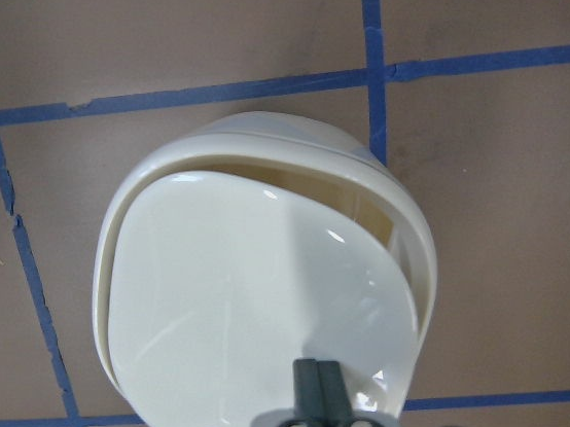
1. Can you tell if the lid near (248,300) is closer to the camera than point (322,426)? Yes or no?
no
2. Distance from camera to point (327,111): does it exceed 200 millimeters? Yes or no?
yes
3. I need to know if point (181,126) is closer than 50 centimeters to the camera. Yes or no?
yes
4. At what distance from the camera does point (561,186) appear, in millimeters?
295 millimeters
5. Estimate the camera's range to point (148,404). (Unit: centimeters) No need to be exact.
19 centimeters
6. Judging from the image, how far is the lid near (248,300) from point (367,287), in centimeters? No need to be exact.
4 centimeters
